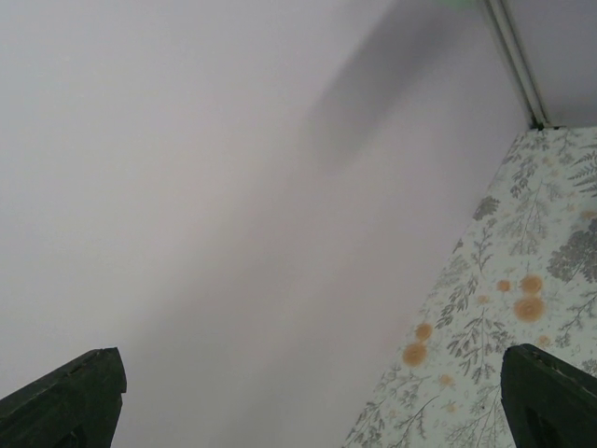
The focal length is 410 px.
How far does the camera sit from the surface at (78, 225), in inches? Approx. 15.1 in
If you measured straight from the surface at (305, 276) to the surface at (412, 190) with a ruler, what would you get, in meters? Approx. 0.235 m
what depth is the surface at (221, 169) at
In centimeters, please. Approx. 45.6 cm
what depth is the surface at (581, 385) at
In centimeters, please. Approx. 6.8 cm
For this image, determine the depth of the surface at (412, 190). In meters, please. Approx. 0.641 m
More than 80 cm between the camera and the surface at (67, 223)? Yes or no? No
